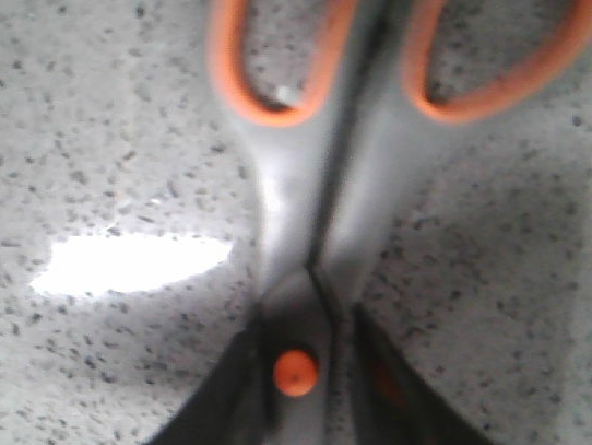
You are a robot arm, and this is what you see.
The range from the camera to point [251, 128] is 11.6 cm.
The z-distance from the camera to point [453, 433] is 7.4 cm.
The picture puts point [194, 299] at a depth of 12.4 cm.
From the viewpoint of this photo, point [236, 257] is 12.2 cm away.
